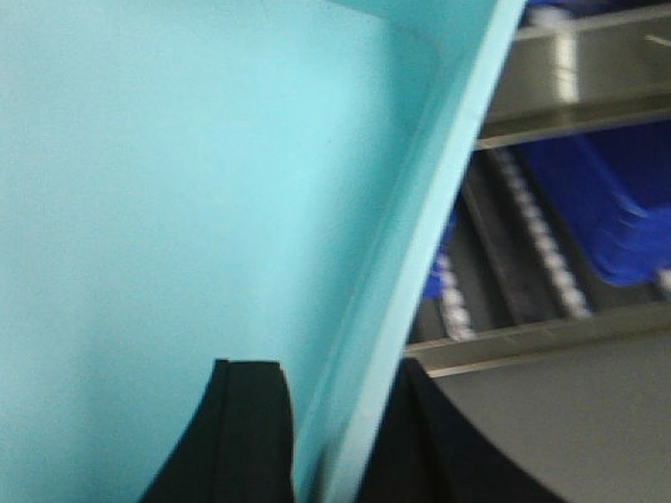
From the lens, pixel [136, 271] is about 16.7 cm away.
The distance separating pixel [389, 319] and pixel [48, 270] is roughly 10.7 cm.
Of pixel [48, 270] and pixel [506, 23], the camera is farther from pixel [48, 270].
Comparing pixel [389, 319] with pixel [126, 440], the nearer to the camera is pixel [389, 319].
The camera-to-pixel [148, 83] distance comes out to 18.2 cm.
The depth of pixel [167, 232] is 16.9 cm.
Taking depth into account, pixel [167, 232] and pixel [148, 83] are 4.8 cm apart.
